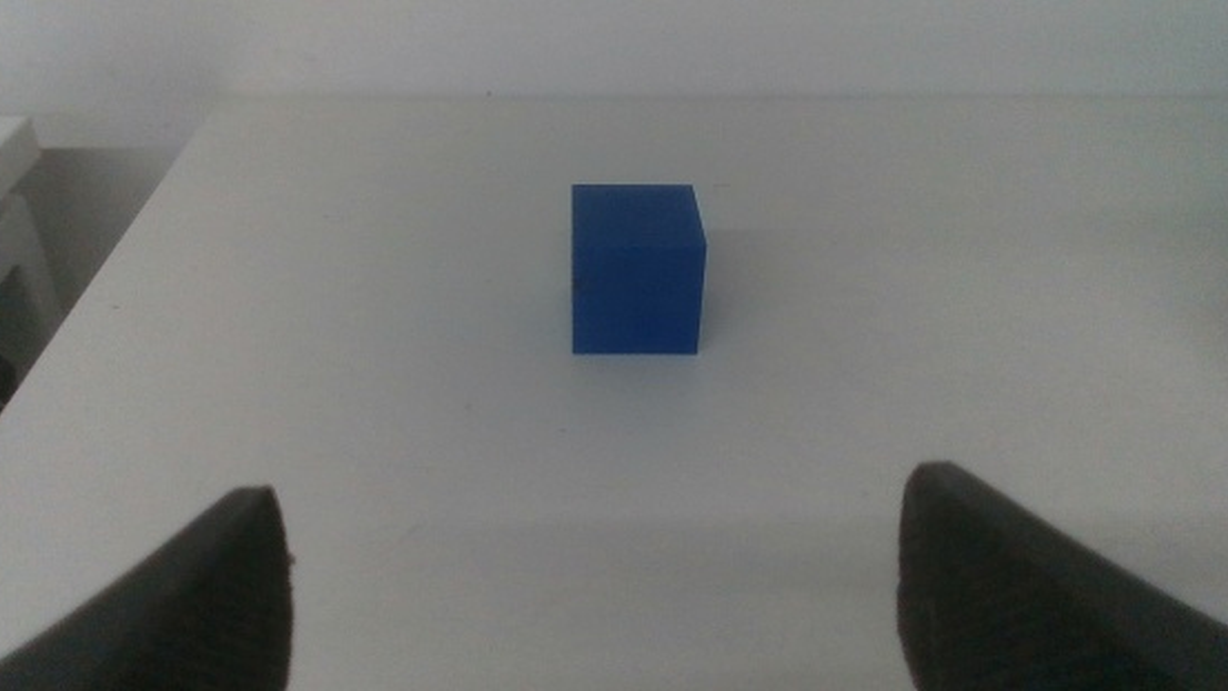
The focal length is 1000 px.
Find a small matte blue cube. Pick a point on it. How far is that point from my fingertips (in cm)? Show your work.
Where the fingertips would meet: pixel (603, 553), depth: about 11.9 cm
Small matte blue cube: pixel (638, 227), depth: about 37.8 cm
Ahead = object depth - fingertip depth = 37.8 - 11.9 = 25.9 cm
Right of the fingertips: about 2.2 cm
Down from the fingertips: about -5.5 cm
Distance = sqrt(ahead^2 + right^2 + down^2) = sqrt(25.9^2 + 2.2^2 + (-5.5)^2) = 26.6 cm
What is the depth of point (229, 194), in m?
0.517
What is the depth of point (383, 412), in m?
0.370
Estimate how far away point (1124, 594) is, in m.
0.085
